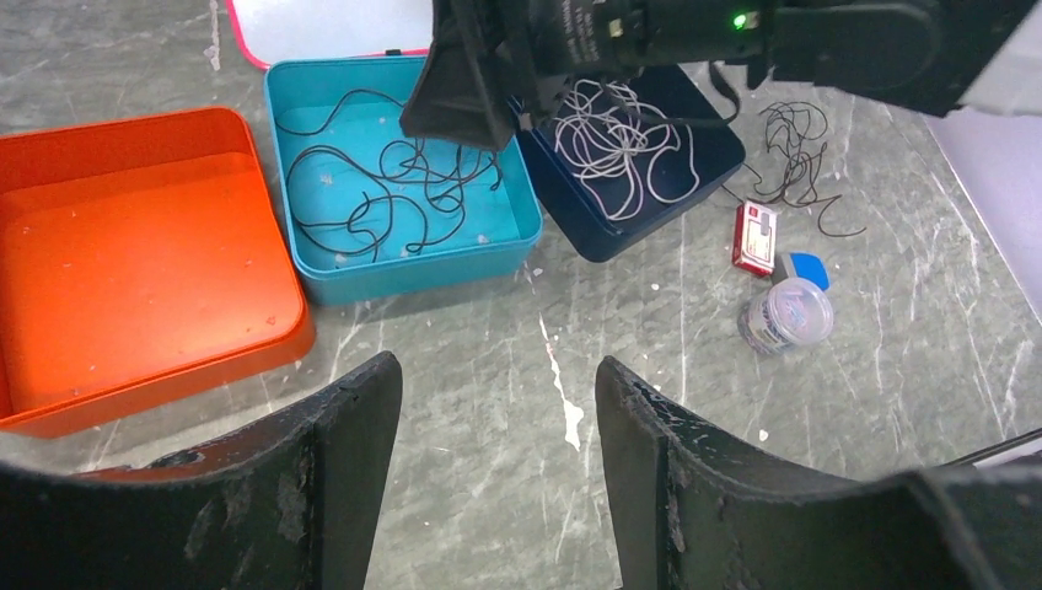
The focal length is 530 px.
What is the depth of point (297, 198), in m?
0.426
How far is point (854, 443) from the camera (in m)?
0.484
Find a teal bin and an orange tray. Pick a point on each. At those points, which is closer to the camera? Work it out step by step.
Teal bin: at (414, 215), depth ~ 44.8 cm
Orange tray: at (154, 307), depth ~ 37.1 cm
Compare the depths: 37.1 < 44.8
Closer: orange tray
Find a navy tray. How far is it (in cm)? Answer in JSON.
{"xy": [599, 236], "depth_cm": 44.3}
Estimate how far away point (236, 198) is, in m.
0.413
